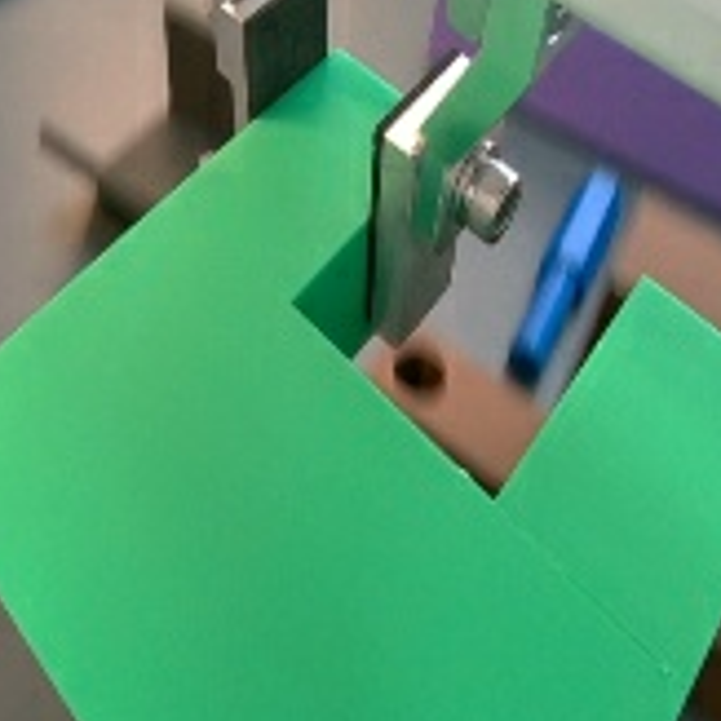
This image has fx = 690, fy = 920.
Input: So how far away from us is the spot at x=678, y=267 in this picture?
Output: 17.8 centimetres or so.
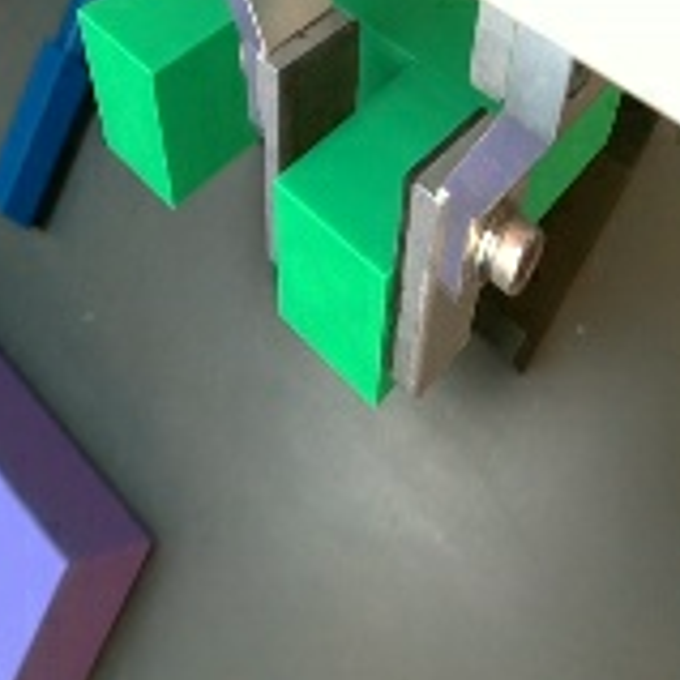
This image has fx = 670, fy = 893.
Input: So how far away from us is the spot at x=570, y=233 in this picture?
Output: 21.7 centimetres or so.
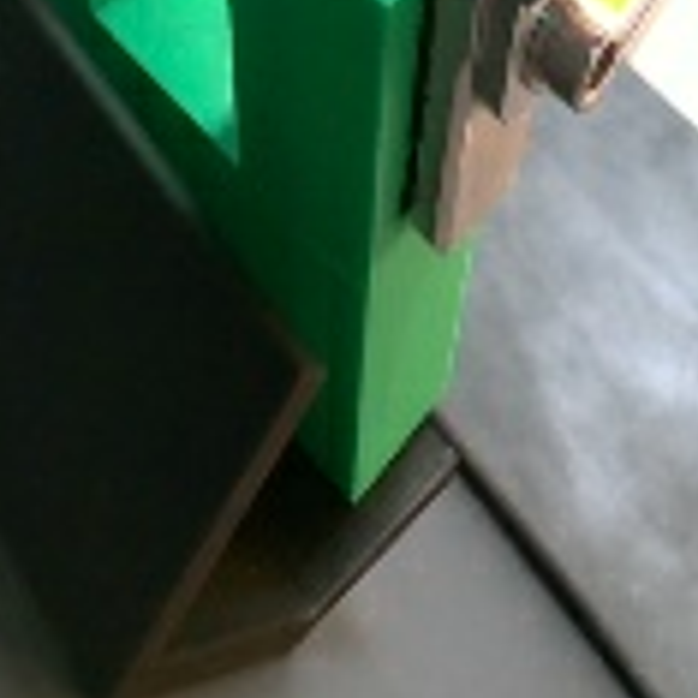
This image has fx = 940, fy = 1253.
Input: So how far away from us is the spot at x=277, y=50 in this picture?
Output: 12.8 centimetres or so.
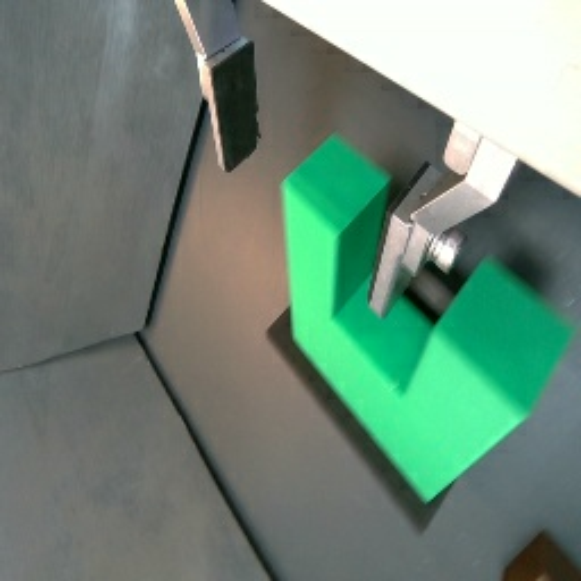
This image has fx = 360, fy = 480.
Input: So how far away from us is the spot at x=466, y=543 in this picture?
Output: 19.8 centimetres or so.
